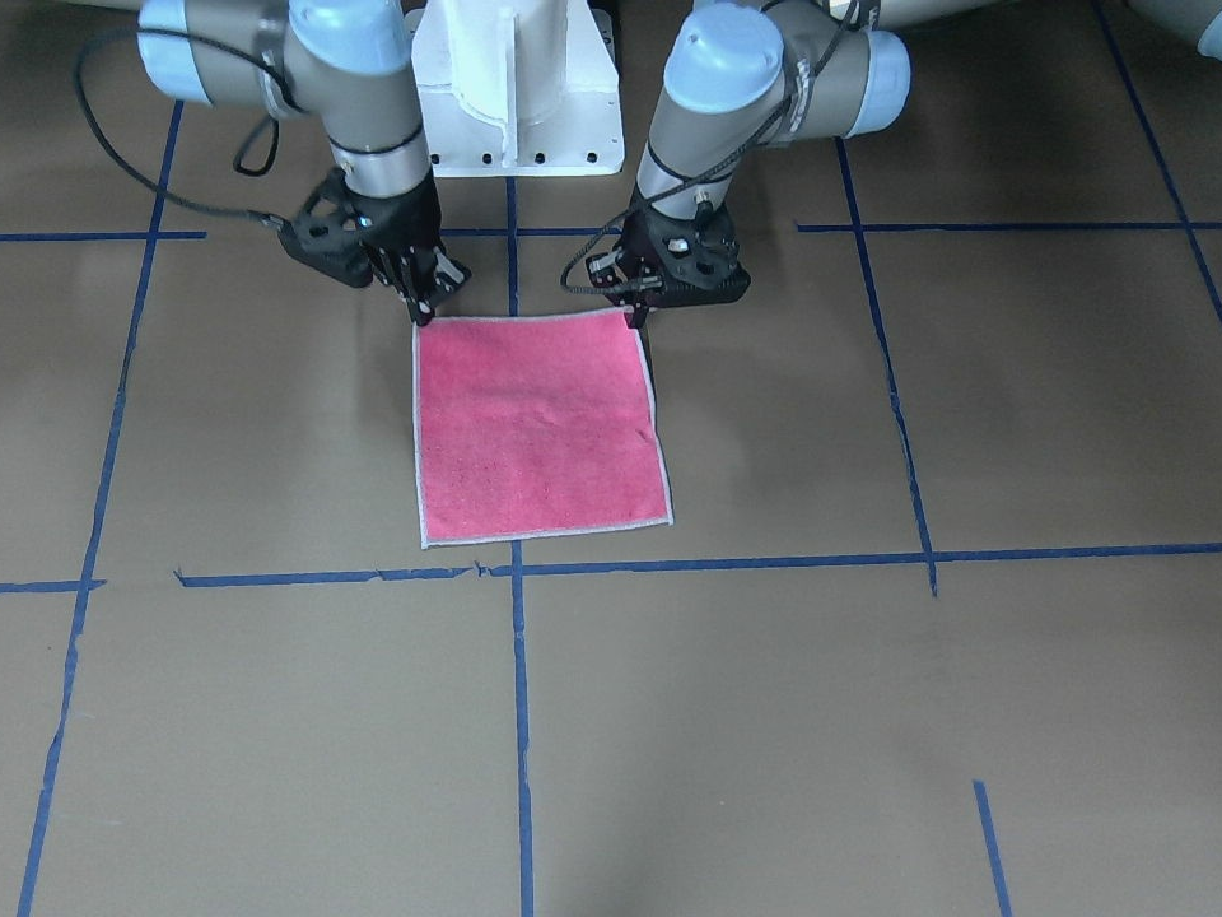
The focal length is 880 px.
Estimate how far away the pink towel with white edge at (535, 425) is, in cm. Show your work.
Physical size ≈ 24.5 cm
Endpoints: (415, 434), (655, 416)
Size in the image = √((655 - 415)² + (434 - 416)²) = 241 px
Depth = focal length · physical size / size in the image = 880 · 24.5 / 241 = 89.5 cm
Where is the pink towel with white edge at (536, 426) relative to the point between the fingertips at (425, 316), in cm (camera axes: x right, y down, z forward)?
10.8, 10.7, 2.5
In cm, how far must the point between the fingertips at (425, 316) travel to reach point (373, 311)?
10.1
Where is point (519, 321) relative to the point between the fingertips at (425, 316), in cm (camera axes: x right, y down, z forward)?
8.8, -0.8, 7.9
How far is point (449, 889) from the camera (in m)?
0.723
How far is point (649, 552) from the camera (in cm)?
84.6
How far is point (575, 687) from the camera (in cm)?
78.8
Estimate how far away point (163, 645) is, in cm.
78.8
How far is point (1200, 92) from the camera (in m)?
1.129
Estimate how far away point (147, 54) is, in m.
0.623
